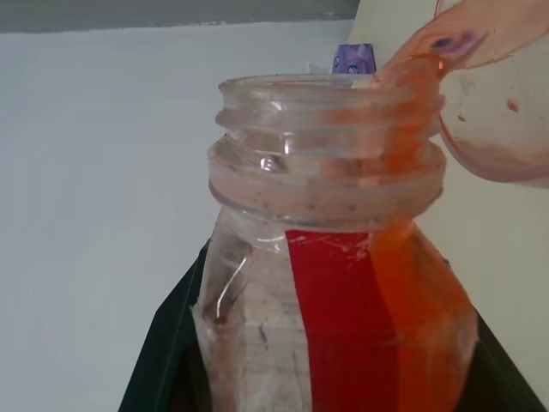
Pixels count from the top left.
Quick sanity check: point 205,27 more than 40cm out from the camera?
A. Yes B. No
A
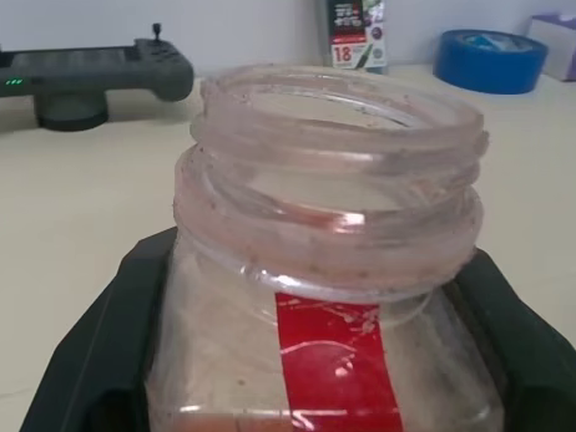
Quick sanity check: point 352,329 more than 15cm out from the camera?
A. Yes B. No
B
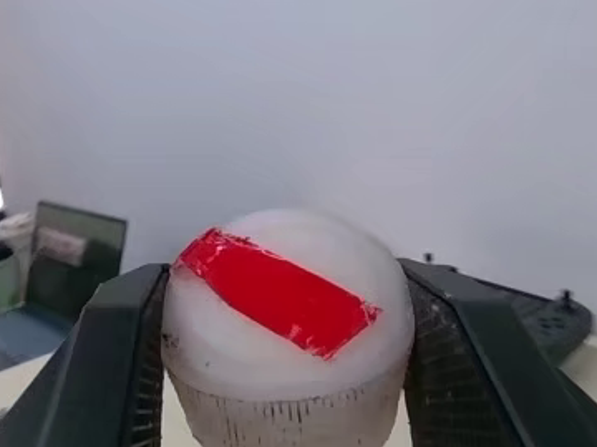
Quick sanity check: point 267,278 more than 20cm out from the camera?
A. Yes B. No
B
